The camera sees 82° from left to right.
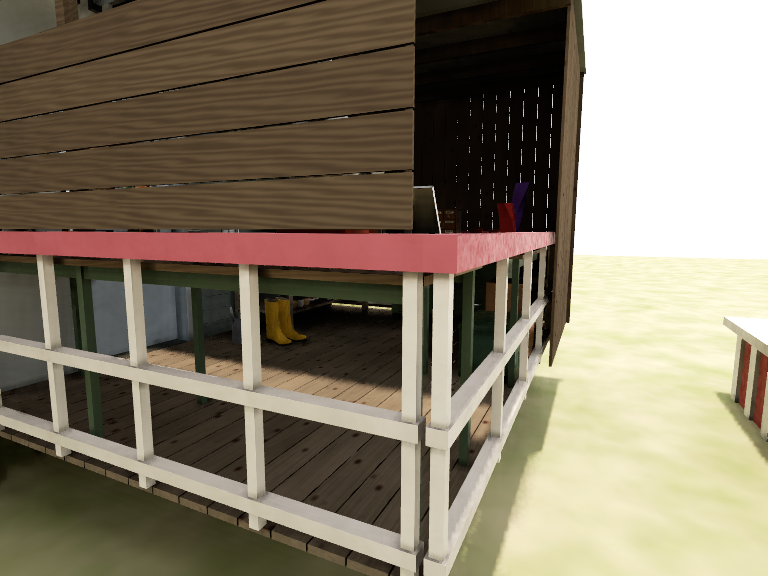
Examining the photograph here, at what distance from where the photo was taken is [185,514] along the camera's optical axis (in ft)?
7.985

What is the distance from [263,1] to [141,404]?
1.378 m

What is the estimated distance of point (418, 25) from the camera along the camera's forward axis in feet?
10.586

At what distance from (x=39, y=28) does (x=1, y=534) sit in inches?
113.41

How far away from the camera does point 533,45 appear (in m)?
3.434

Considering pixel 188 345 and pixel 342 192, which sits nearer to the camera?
pixel 342 192

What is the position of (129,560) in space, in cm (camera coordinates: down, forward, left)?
(129.5, 209.4, 120.9)

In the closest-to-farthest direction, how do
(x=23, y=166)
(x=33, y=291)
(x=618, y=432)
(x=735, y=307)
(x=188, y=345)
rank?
1. (x=23, y=166)
2. (x=33, y=291)
3. (x=618, y=432)
4. (x=188, y=345)
5. (x=735, y=307)

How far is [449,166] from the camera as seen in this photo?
497.6 centimetres

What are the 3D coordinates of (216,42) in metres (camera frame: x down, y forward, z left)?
(-0.688, 1.235, 0.469)

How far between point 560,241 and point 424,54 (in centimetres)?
198.7

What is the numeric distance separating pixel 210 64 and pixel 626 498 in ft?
9.830

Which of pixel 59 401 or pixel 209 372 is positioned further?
pixel 209 372

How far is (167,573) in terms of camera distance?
2016mm

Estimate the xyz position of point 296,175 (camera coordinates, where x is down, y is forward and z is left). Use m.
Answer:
(-0.299, 1.172, 0.233)

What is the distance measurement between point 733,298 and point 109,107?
1273.0cm

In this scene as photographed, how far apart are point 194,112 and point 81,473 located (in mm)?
2690

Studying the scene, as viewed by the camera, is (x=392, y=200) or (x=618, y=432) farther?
(x=618, y=432)

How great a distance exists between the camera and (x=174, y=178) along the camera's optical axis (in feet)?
4.483

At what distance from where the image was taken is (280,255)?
1218mm

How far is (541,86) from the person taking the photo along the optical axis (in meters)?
4.408

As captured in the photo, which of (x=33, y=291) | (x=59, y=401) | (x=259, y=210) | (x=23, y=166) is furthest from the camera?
(x=33, y=291)

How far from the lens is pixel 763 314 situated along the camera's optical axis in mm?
8345
